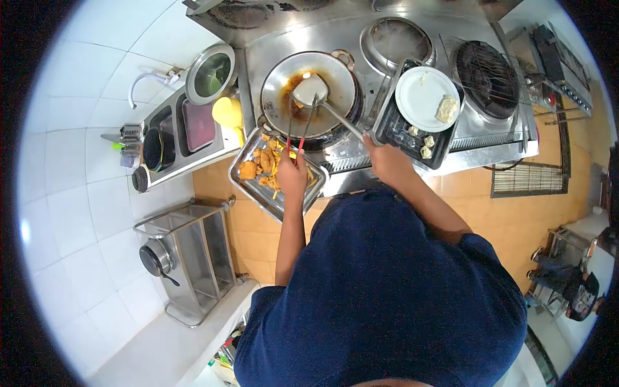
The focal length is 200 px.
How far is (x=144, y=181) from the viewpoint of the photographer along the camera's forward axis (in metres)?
0.964

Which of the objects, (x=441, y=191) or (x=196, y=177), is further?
(x=196, y=177)

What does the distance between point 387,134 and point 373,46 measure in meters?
0.376

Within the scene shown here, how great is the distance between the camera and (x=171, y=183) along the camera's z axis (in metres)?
1.429

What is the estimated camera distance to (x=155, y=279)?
1.088m

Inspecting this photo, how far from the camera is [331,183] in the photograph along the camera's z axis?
1.582 metres

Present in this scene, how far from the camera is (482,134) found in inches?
24.11

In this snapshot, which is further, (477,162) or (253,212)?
(253,212)

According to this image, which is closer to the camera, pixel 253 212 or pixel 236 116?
pixel 236 116

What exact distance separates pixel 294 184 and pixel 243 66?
24.11 inches

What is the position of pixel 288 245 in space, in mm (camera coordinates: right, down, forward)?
(-82, 132, 482)

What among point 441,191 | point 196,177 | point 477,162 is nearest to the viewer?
point 477,162

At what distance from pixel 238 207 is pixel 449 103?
165.7 cm

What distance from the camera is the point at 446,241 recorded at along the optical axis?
12.51 inches

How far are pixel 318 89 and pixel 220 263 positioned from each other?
1626 millimetres

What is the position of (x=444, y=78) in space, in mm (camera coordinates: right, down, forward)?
(409, -379, 480)

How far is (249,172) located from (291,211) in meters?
0.339

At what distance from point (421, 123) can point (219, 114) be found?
2.491 feet

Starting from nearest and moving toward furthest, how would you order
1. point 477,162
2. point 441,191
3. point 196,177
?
point 477,162, point 441,191, point 196,177

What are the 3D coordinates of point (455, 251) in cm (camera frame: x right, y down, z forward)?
(24.9, 11.0, 29.5)

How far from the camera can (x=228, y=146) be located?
84.7 centimetres

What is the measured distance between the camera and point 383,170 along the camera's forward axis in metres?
0.412

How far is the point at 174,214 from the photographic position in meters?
1.358
